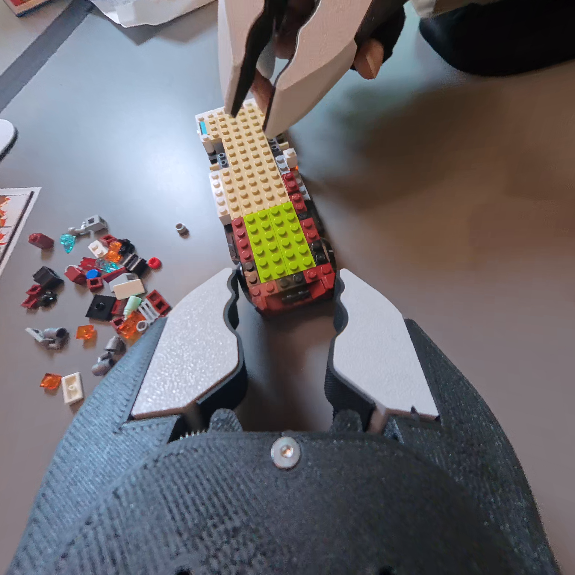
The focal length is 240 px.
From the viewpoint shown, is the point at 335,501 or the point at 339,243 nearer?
the point at 335,501

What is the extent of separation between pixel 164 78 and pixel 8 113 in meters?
0.17

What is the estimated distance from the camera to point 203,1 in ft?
0.96

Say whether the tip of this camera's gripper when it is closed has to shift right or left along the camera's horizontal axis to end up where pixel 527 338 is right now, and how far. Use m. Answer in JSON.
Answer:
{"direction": "right", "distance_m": 0.132}

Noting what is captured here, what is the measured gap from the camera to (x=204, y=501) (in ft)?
0.14

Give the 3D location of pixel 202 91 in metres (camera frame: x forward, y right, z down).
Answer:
(0.239, -0.084, -0.194)

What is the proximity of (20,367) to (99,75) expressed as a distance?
30.8 centimetres

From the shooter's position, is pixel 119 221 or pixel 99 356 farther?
pixel 119 221

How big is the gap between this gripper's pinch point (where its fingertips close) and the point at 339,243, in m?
0.05

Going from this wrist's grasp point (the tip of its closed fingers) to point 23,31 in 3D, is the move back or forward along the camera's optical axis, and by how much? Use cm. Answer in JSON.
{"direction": "forward", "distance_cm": 17.5}

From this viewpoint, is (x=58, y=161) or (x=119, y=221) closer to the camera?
(x=119, y=221)

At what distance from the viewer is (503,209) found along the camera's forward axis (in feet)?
0.53

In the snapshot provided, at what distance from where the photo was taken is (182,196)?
0.19 metres

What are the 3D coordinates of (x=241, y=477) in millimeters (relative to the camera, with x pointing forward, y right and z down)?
(46, -9, 36)

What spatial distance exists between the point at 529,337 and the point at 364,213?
0.389 feet

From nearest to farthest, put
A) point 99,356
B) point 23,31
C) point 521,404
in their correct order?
point 521,404 → point 99,356 → point 23,31

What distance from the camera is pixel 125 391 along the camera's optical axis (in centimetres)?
6.5

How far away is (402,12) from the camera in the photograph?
139 millimetres

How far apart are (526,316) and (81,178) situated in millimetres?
343

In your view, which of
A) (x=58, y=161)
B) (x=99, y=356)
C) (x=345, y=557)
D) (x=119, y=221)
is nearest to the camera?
(x=345, y=557)

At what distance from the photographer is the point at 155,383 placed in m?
0.07

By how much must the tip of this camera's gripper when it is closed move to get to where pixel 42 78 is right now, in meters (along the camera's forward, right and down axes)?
(0.129, -0.278, -0.228)

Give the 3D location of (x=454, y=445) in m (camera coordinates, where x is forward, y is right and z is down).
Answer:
(0.055, 0.038, 0.036)

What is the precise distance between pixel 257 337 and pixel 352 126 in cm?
18.9

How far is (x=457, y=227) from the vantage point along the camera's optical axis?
0.527 ft

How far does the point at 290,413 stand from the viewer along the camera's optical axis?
0.13m

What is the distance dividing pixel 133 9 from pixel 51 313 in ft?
1.12
